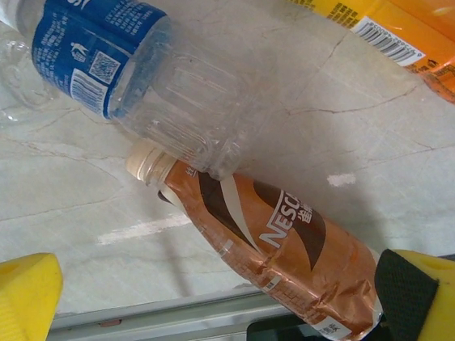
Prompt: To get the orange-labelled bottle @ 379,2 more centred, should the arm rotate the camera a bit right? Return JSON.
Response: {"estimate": "yes"}

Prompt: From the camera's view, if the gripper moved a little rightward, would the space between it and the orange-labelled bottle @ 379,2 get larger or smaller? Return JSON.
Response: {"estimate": "smaller"}

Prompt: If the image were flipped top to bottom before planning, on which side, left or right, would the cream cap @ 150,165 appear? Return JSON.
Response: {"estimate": "left"}

